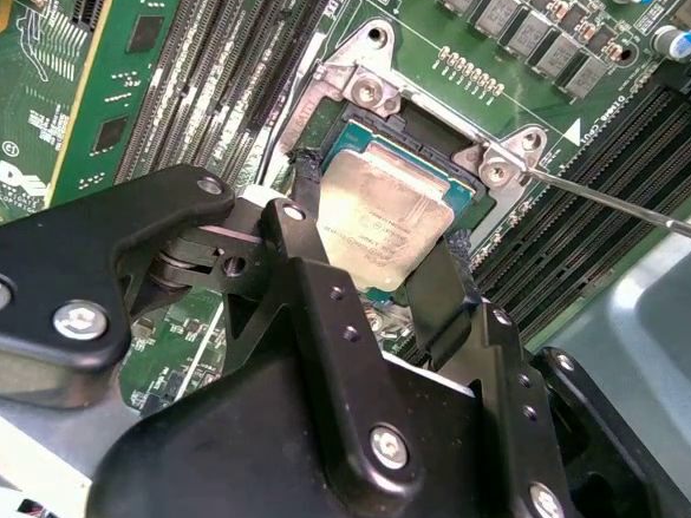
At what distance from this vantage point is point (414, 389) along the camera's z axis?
8.3cm

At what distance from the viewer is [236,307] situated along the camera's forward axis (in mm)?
113

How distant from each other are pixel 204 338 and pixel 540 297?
13.1 cm

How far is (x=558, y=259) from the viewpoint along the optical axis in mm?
164

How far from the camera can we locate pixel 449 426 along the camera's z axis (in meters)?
0.081

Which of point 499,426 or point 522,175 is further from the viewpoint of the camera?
point 522,175

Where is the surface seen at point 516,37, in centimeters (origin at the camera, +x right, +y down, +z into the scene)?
(4.5, -5.8, 12.1)

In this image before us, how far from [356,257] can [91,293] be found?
9.4 cm

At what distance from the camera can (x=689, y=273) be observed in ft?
0.503

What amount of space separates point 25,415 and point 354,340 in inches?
1.83

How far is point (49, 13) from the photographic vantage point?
0.409 feet

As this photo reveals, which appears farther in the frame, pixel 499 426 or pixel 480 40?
pixel 480 40

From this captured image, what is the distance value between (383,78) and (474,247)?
65 mm

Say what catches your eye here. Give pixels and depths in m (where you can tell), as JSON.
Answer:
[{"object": "square socket", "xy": [363, 84], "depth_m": 0.128}, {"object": "chip", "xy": [376, 210], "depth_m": 0.143}, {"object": "thin wire lever", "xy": [621, 205]}, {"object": "green board", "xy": [33, 151], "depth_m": 0.146}]

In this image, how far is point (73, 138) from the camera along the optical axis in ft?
0.367

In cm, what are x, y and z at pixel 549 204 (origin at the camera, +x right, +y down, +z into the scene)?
(6.5, -1.7, 15.0)

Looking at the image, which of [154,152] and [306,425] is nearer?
[306,425]

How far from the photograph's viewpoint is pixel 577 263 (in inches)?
6.47
